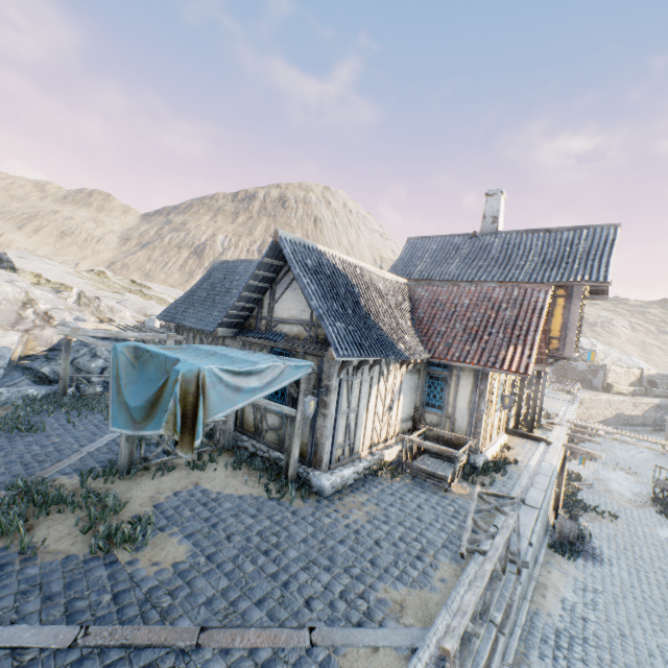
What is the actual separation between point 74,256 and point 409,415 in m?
87.1

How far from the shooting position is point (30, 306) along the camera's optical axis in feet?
52.3

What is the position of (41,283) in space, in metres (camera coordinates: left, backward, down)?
(20.39, -23.27, -3.53)

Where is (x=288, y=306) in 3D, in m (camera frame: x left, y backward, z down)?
(1.33, -9.78, -0.81)

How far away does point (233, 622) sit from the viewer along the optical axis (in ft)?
14.8

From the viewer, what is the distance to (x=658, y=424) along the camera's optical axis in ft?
121

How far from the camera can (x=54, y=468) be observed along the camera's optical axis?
7773 mm

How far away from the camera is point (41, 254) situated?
69.8 m

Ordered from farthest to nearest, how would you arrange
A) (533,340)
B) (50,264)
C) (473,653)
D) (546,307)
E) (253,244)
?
(253,244), (50,264), (546,307), (533,340), (473,653)

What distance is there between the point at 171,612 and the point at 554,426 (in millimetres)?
18645

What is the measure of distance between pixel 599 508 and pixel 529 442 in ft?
19.7

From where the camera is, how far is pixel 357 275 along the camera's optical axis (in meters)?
11.4

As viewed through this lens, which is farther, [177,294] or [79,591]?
[177,294]

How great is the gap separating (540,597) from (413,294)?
10.6 meters

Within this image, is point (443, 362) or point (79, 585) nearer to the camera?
point (79, 585)

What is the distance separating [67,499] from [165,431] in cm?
294

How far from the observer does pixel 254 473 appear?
28.8ft

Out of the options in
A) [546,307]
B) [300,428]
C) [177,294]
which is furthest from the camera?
[177,294]

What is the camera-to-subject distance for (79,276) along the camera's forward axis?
2631cm

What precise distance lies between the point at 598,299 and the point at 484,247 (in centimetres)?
614

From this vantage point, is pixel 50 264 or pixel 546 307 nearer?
pixel 546 307

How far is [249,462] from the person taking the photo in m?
9.15

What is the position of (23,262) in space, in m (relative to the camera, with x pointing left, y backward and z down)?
(22.30, -23.98, -5.13)
